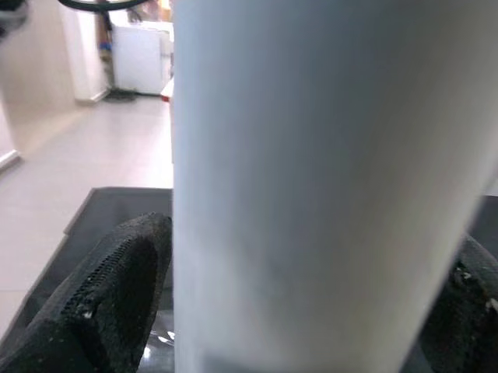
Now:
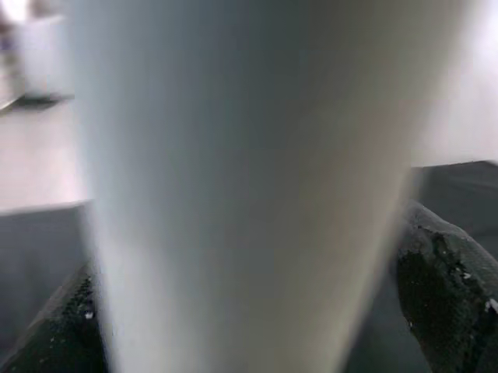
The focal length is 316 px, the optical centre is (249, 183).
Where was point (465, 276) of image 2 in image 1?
on the gripper
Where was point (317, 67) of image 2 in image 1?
out of view
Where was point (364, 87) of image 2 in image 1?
out of view
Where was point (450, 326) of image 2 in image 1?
on the gripper
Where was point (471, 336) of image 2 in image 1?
on the gripper
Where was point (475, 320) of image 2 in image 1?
on the gripper
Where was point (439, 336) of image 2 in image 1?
on the gripper
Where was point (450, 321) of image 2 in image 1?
on the gripper
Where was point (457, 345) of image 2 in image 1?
on the gripper
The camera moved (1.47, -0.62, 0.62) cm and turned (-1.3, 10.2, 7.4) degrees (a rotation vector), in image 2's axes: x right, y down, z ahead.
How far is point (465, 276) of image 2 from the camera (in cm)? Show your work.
Match in image 1: it moves with the camera, so can't triangulate
Estimated depth ≈ 5.8 cm
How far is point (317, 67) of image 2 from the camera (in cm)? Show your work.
Match in image 1: out of view, so can't triangulate
Estimated depth ≈ 4.3 cm
